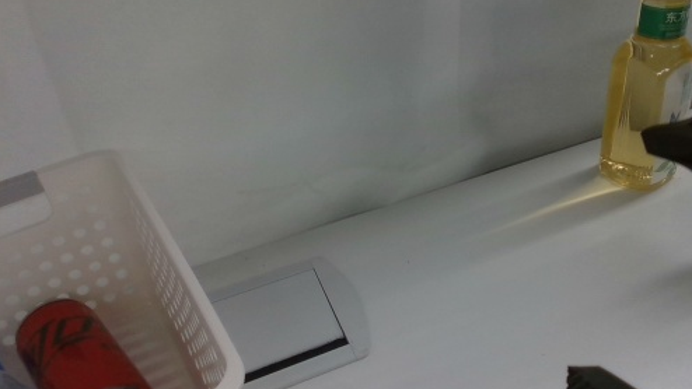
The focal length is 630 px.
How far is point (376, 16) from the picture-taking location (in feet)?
1.591

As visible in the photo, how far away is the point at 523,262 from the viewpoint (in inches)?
20.74

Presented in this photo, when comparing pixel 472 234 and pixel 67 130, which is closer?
pixel 67 130

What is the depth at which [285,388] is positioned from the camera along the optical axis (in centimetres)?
46.1

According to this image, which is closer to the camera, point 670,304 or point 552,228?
point 670,304

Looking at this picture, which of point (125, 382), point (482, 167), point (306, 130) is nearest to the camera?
point (125, 382)

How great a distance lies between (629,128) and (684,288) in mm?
146

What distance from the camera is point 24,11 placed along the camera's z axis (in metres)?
0.404

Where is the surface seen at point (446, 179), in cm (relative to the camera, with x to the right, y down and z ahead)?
(9.8, -1.4, 61.7)

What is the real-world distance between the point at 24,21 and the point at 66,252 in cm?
16.4

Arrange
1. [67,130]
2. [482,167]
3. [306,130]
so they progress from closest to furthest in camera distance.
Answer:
1. [67,130]
2. [306,130]
3. [482,167]

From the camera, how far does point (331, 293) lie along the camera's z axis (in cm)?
52.7

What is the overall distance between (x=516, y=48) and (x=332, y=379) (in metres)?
0.323

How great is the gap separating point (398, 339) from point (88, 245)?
23.9 centimetres

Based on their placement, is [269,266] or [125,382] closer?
[125,382]

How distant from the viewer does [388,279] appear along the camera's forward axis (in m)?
0.537

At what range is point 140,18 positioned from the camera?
432 millimetres

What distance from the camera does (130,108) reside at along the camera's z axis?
0.466 m

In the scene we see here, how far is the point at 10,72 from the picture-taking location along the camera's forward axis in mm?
422

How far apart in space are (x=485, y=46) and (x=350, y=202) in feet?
0.602

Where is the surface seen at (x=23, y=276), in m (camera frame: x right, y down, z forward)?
(-0.229, 0.058, 0.467)

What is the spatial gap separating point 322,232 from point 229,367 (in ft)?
0.942

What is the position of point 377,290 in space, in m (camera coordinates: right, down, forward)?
(0.026, 0.080, 0.527)
